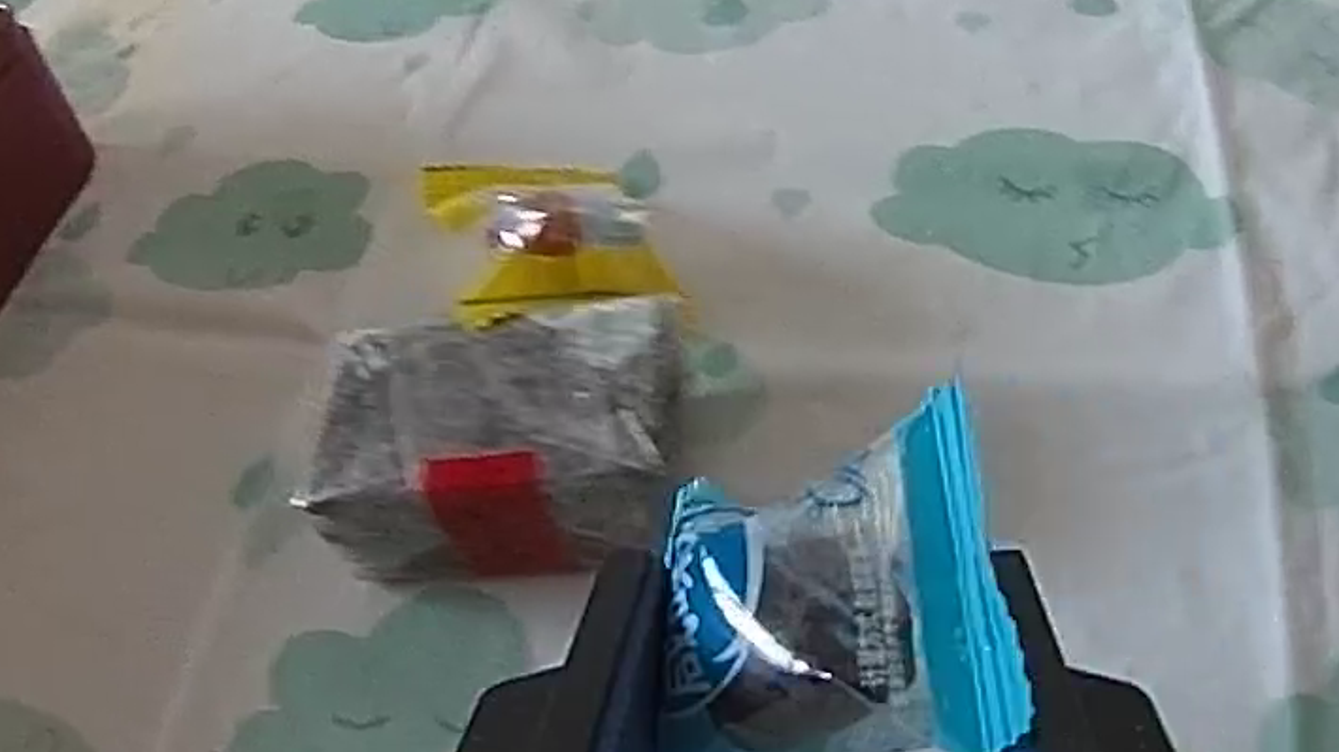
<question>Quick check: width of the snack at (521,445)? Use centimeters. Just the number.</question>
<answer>3.9</answer>
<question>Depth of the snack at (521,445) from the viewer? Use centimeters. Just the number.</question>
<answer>16.7</answer>
